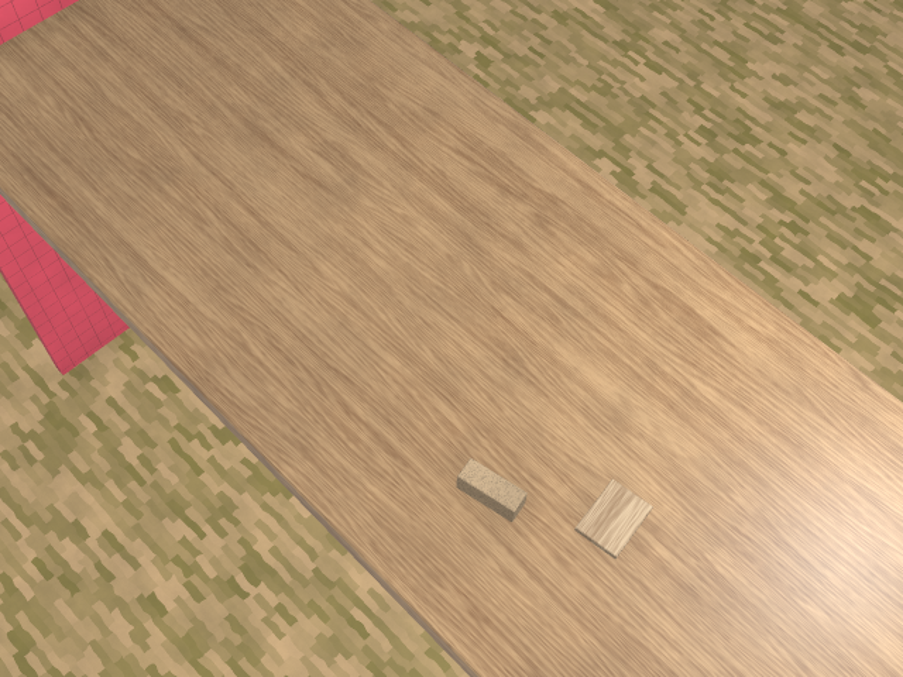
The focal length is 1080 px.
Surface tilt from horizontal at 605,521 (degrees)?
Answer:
0°
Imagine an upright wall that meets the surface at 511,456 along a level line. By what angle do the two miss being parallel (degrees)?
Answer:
90°
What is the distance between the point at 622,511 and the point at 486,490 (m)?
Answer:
0.13 m
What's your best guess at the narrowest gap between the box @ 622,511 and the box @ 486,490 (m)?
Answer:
0.05 m
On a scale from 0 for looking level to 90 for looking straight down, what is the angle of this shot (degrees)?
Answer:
59°
